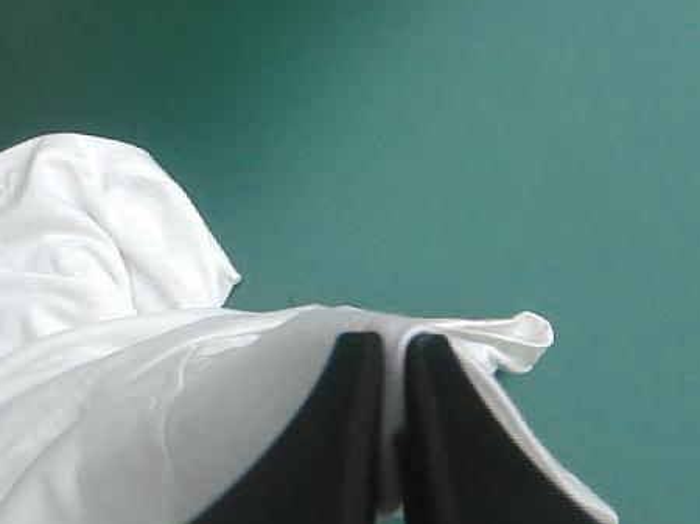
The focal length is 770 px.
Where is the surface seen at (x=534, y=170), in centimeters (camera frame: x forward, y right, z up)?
(46.6, 11.3, 5.6)

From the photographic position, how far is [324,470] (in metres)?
0.083

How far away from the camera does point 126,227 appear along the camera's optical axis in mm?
423

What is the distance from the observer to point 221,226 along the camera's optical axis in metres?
0.443

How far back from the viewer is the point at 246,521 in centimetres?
7.3

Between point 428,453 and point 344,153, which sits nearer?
point 428,453

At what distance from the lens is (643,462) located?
42.4cm

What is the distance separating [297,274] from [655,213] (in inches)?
8.69

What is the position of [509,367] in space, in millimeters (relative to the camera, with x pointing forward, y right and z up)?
(428, 88, -58)

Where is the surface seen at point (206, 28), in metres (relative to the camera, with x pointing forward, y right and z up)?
(0.476, -0.091, 0.147)

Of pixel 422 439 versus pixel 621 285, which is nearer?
pixel 422 439

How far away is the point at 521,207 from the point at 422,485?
388 mm

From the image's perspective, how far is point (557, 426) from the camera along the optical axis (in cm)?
42.6

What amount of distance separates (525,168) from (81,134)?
264 mm

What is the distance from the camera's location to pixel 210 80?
18.39 inches

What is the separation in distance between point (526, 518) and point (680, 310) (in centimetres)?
41.4

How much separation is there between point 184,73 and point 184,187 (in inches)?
2.93

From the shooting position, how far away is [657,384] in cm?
43.5

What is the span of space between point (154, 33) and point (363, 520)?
1.469 ft

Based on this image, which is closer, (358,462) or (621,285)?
(358,462)

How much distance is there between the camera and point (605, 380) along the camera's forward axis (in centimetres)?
43.5
